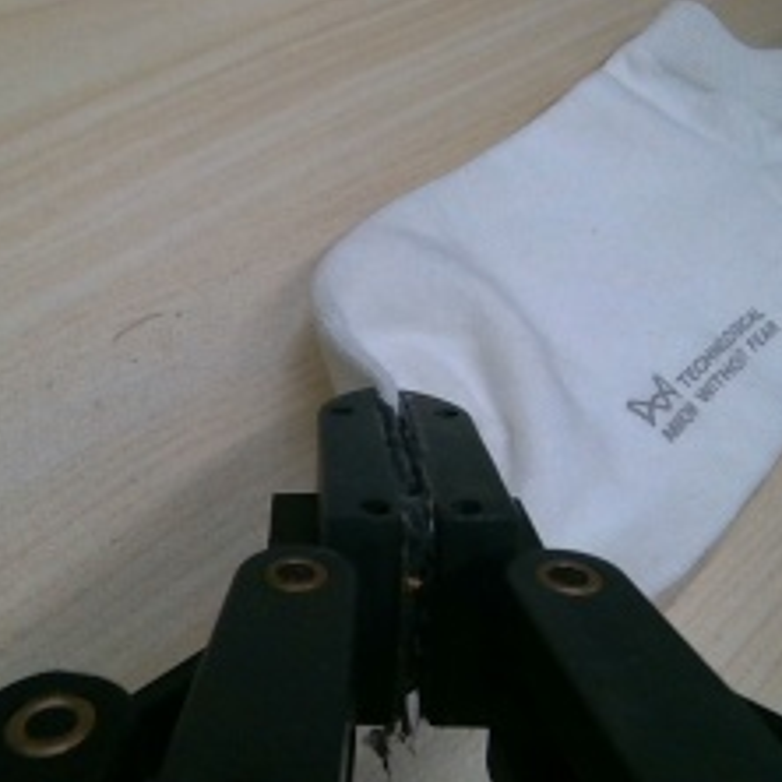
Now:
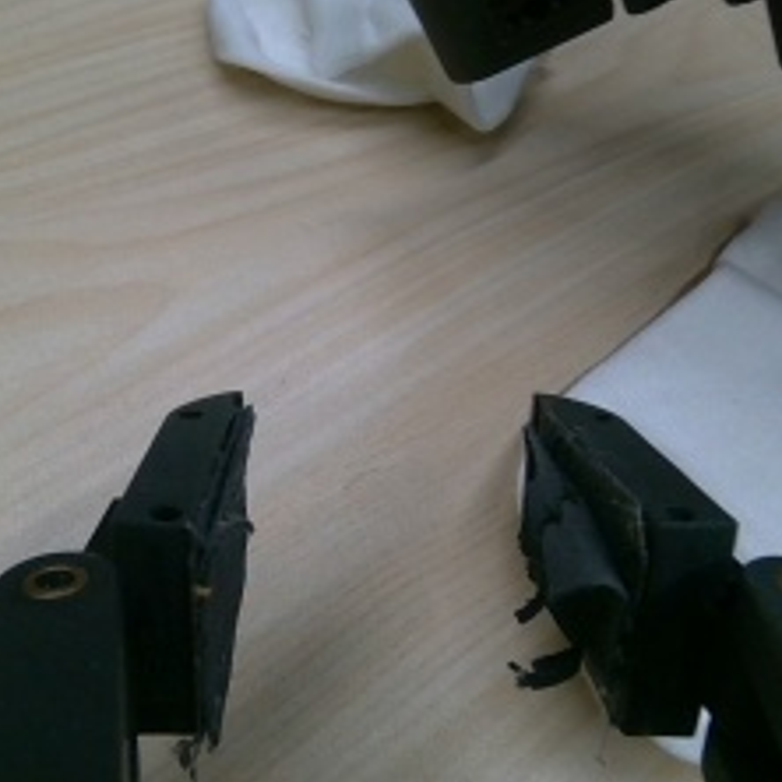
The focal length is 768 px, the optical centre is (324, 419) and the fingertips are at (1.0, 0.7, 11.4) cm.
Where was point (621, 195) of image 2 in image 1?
[512, 3]
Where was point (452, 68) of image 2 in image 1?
out of view
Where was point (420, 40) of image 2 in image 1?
out of view
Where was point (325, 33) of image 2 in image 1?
out of view
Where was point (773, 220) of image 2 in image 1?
[669, 22]
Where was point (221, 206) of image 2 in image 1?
out of view
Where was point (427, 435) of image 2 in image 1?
[229, 275]
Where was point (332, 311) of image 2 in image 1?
[126, 128]
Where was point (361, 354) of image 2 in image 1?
[156, 179]
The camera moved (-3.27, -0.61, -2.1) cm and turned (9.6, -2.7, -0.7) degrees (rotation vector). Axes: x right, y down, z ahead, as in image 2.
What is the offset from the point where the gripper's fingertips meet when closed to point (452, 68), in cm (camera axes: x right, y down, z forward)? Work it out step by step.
In image 1: out of view, so can't triangulate
Estimated depth ≈ 18.2 cm
Right of the camera = (x − centre x) × depth / focal length = (452 − 324) × 18.2 / 768 = 3.0 cm
Down from the camera = (y − centre y) × depth / focal length = (68 − 419) × 18.2 / 768 = -8.3 cm
From the fingertips = (right, down, depth) − fingertips = (3.0, -8.3, 18.2) − (1.0, 0.7, 11.4) = (2.0, -9.0, 6.8) cm
If I closed now, would that point be between the fingertips? no
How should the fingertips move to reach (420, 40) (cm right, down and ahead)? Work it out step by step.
In image 1: out of view, so can't triangulate
Estimated depth ≈ 19.7 cm
Right of the camera = (x − centre x) × depth / focal length = (420 − 324) × 19.7 / 768 = 2.5 cm
Down from the camera = (y − centre y) × depth / focal length = (40 − 419) × 19.7 / 768 = -9.7 cm
From the fingertips = (right, down, depth) − fingertips = (2.5, -9.7, 19.7) − (1.0, 0.7, 11.4) = (1.5, -10.4, 8.3) cm
If I closed now, would that point be between the fingertips? no
